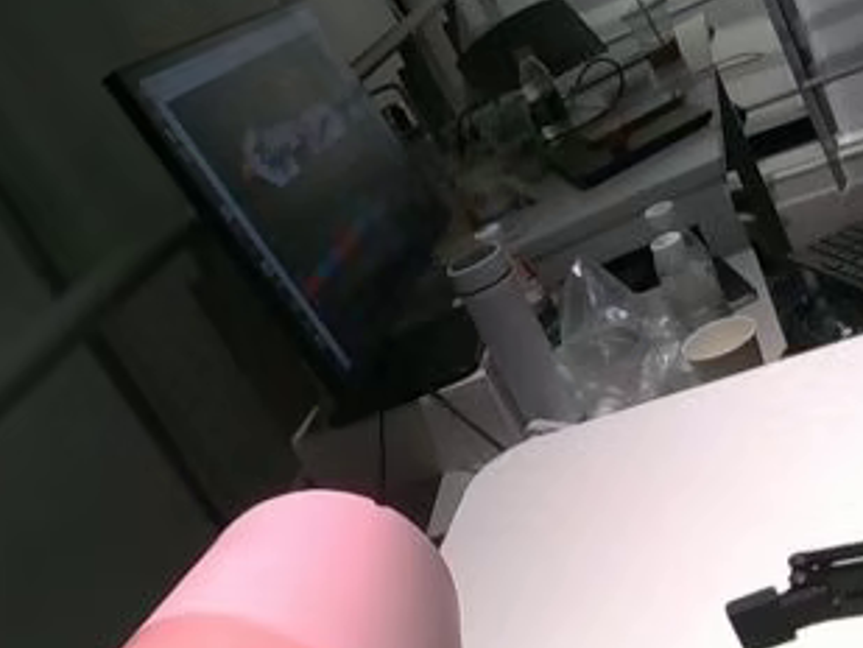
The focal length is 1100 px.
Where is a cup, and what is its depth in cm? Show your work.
Location: (727, 347)
Endpoints: (686, 359), (756, 337)
Apparent span = sqrt((756 - 686)^2 + (359 - 337)^2) = 73 px
Actual span ≈ 6.6 cm
Depth = focal length * actual span / apparent span = 1100 * 6.6 / 73 = 99.5 cm
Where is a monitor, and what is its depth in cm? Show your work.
Location: (261, 124)
Endpoints: (204, 40), (399, 313)
Apparent span = sqrt((399 - 204)^2 + (313 - 40)^2) = 335 px
Actual span ≈ 36.2 cm
Depth = focal length * actual span / apparent span = 1100 * 36.2 / 335 = 118.9 cm
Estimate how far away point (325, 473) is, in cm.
133.5
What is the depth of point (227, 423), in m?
1.617
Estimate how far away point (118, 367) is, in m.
1.433
